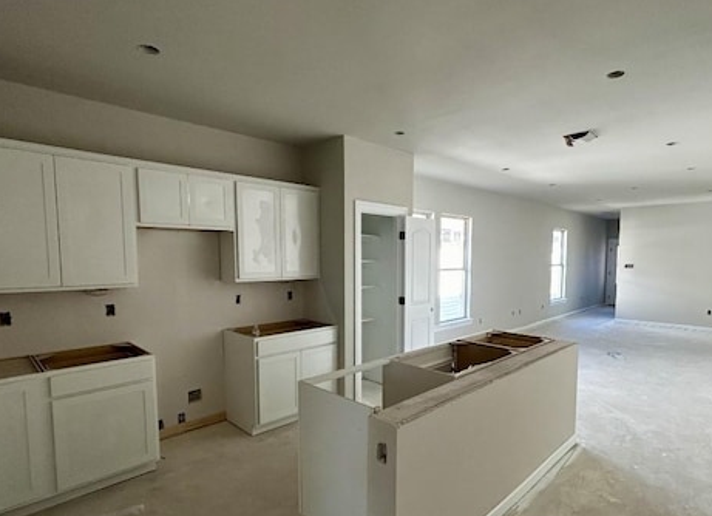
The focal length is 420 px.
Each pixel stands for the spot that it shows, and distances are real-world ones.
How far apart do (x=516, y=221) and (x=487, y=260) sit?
1305 mm

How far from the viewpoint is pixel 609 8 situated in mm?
1931

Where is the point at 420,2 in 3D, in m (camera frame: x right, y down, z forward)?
(0.30, -1.13, 1.97)

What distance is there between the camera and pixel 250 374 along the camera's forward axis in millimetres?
3636

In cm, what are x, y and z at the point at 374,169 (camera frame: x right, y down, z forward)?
(21, -89, 440)

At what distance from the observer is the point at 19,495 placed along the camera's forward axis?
2.49 meters

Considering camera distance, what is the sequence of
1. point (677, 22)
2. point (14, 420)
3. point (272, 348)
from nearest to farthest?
point (677, 22)
point (14, 420)
point (272, 348)

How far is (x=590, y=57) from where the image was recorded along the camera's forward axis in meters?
2.40

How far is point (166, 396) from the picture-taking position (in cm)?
363

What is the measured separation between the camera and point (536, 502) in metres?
2.45

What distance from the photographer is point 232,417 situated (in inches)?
153

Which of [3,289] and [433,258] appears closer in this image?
[3,289]

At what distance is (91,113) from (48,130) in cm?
32

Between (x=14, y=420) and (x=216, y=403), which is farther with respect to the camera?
(x=216, y=403)

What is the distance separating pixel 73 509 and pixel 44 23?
273cm

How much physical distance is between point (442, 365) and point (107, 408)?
233cm

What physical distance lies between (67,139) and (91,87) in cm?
44

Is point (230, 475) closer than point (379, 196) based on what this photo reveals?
Yes

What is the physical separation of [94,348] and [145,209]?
1122mm

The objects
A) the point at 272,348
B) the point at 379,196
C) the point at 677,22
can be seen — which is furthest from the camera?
the point at 379,196

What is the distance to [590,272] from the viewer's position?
11.3m

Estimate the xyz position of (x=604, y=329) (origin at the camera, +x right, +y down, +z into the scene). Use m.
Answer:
(5.16, 1.50, 8.13)

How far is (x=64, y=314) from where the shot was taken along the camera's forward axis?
3.18 meters
